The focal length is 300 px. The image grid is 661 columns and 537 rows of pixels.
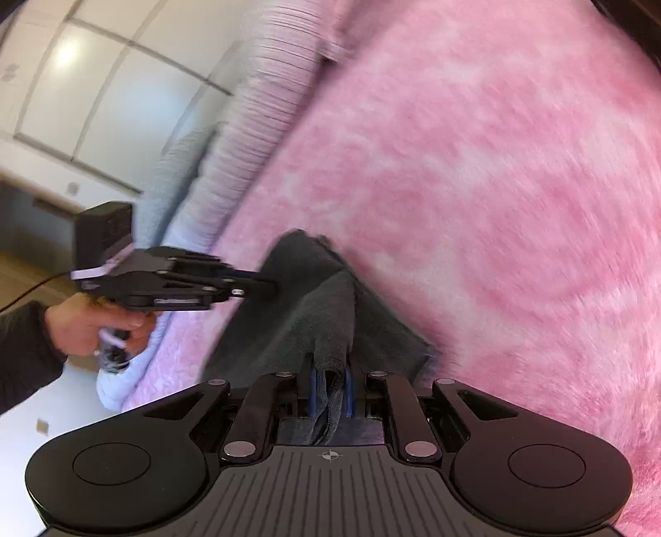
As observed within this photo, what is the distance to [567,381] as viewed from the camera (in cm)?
12.0

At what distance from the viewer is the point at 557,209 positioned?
0.150 m

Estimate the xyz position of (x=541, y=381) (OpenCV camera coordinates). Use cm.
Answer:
(12.5, 5.5, 13.3)

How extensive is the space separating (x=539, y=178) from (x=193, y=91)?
2039 mm

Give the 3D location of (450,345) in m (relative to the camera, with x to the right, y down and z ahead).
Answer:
(0.087, 0.041, 0.189)

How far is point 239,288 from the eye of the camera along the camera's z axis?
0.858ft

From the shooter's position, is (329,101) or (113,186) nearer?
(329,101)

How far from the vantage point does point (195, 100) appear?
1.592 meters

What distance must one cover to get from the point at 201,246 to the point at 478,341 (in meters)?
0.624

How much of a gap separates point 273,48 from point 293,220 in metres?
0.352

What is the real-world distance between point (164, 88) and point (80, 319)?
192.3 cm

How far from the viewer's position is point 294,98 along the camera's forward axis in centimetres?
51.5

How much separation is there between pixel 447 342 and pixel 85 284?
11.48 inches

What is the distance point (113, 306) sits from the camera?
0.792ft

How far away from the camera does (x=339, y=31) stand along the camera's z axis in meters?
0.461

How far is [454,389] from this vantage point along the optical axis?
7.9 cm

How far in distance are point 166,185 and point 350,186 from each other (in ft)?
1.763

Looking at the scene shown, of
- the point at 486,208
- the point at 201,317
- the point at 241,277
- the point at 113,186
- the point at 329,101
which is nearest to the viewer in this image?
the point at 486,208

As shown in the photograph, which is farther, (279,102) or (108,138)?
(108,138)

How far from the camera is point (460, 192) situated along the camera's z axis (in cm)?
22.0

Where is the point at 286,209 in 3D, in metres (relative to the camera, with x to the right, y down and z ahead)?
(-0.048, -0.110, 0.439)

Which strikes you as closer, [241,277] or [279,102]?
[241,277]

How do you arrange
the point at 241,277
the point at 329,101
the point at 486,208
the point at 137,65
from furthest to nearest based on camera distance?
the point at 137,65
the point at 329,101
the point at 241,277
the point at 486,208
